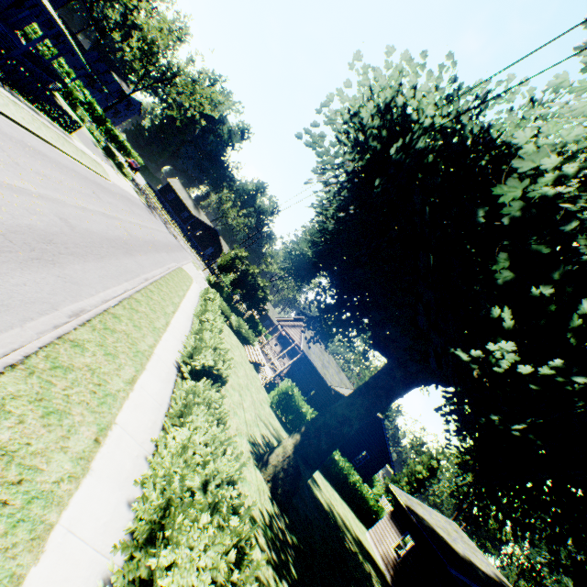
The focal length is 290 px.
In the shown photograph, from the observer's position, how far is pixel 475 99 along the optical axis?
10.3m

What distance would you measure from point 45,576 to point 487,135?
13607 millimetres

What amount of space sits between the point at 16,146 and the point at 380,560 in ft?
96.8

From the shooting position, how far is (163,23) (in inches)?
1951

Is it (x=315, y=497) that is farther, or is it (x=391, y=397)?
(x=315, y=497)

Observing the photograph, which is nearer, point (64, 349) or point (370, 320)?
point (64, 349)

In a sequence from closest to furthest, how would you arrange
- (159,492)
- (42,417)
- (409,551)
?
(42,417) → (159,492) → (409,551)

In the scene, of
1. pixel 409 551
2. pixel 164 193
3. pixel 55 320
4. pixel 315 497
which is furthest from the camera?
pixel 164 193

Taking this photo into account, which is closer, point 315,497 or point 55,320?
point 55,320

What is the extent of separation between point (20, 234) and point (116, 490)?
680 cm

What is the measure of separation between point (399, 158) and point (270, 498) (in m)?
11.5

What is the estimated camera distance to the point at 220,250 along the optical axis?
73.4 meters

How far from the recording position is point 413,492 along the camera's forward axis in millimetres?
55906

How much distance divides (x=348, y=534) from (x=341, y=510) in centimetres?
263

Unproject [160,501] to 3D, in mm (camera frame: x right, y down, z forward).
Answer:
(-2021, 3146, 4445)

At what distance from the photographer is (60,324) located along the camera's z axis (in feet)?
21.5

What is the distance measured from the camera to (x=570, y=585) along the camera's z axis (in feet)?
70.9

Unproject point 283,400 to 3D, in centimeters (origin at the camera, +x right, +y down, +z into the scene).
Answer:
(-72, 796, 2188)

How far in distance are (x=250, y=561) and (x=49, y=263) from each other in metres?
8.32

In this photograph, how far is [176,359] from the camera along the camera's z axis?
11039mm

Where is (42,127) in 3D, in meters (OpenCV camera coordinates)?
(-13.96, -9.21, 16.33)

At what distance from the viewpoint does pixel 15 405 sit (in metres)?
4.21

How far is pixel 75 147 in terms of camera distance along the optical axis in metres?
21.1
